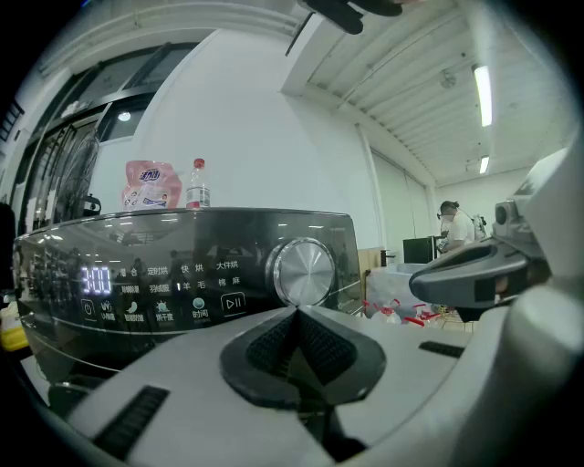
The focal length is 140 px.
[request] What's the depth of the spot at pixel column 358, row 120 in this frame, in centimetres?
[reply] 140.5 centimetres.
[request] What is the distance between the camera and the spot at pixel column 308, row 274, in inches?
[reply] 4.4 inches.
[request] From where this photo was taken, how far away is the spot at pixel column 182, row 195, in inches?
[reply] 13.6 inches.
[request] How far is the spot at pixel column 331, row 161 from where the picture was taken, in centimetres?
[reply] 115.9 centimetres.
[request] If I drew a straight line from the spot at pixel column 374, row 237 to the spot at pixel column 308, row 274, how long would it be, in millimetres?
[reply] 1514 millimetres.
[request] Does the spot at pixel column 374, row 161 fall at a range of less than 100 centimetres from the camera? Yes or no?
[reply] No.
